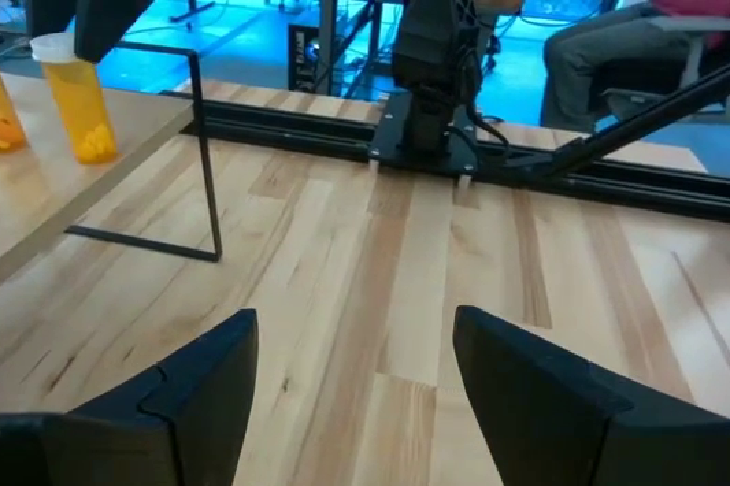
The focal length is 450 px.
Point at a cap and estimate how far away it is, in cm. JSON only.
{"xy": [51, 45], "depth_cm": 20.2}
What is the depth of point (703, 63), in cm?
155.3
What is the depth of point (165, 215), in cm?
45.2
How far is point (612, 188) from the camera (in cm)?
48.8
